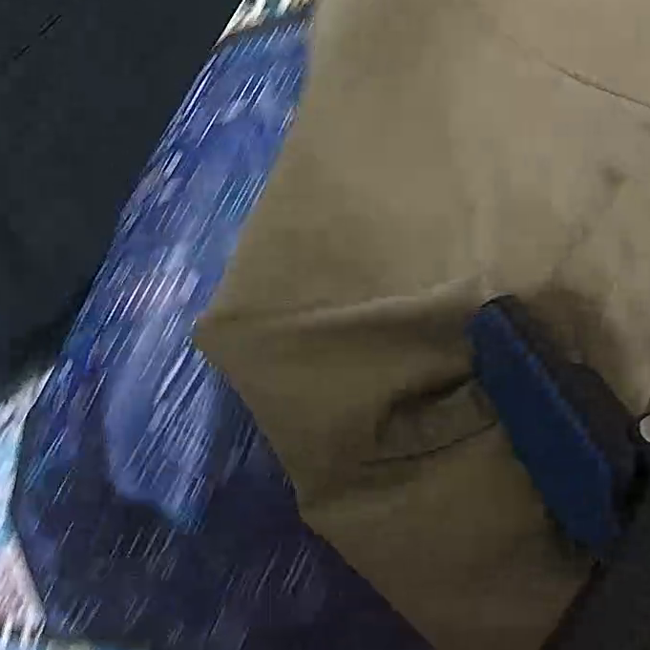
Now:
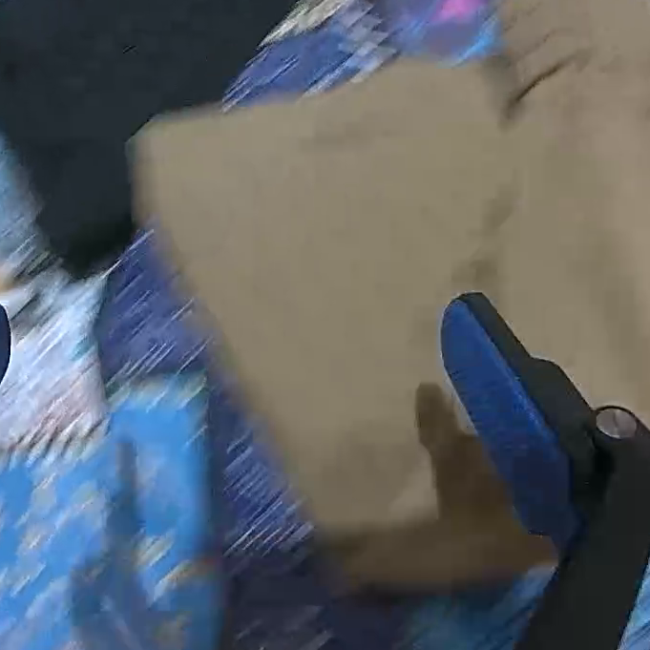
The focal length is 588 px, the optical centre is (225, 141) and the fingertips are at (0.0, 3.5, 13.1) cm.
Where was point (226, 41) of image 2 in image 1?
[171, 21]
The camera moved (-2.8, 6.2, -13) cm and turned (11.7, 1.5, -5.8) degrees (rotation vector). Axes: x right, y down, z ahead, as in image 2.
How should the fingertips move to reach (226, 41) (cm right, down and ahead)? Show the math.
In image 1: (171, 21)
Lens distortion: small
Corrected for the turn = (171, 21) rotated by (-11.7, -1.5, 5.8) degrees = (163, 137)
Disparity in y = 137 − 41 = 96 px
Pixels from centre = 137 − 141 = -4 px
Depth = (focal length × move down − pixels from centre × move ahead) / disparity = (588 × 6.2 − (-4) × (-13)) / 96 = (3645.6 − 52) / 96 = 3593.6 / 96 = 37.4 cm
Right of the camera = (x − centre x) × depth / focal length = (226 − 225) × 37.4 / 588 = 0.1 cm
Down from the camera = (y − centre y) × depth / focal length = (41 − 141) × 37.4 / 588 = -6.4 cm
Offset = (right, down, depth) − fingertips = (0.1, -6.4, 37.4) − (0.0, 3.5, 13.1) = (0.1, -9.9, 24.3) cm
If I closed now, would that point be between the fingertips? no
